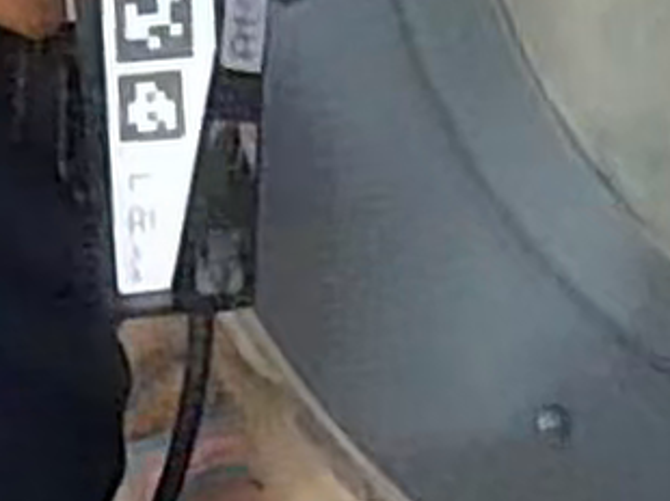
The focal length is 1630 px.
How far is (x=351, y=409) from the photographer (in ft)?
1.39

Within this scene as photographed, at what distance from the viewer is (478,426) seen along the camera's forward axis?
432 millimetres

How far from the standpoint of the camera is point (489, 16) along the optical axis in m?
0.43

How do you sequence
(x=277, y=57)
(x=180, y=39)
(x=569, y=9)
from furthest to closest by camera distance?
(x=569, y=9) → (x=277, y=57) → (x=180, y=39)

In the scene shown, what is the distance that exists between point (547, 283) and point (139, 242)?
16.0 cm

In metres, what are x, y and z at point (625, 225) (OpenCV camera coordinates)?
(0.075, -0.006, 0.435)

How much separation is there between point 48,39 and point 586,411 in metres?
0.19

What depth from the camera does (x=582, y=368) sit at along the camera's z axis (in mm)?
436

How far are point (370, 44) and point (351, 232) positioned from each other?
4.9cm

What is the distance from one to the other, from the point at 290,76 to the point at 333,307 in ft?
0.20

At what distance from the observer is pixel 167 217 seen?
303mm

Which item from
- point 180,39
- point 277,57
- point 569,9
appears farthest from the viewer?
point 569,9

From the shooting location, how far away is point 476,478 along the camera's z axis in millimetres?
431

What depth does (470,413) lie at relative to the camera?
16.98 inches

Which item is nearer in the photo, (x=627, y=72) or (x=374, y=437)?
(x=374, y=437)

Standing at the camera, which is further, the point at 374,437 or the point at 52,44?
the point at 374,437

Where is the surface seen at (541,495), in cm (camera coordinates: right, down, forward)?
(5.4, 6.5, 43.4)

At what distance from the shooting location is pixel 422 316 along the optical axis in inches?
16.89

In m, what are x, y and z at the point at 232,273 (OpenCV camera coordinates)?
(-0.020, 0.004, 0.315)

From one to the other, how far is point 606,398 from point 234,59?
174 mm

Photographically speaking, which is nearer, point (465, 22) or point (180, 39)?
point (180, 39)

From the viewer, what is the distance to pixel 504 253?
0.43m

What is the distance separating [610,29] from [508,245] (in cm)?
7.7
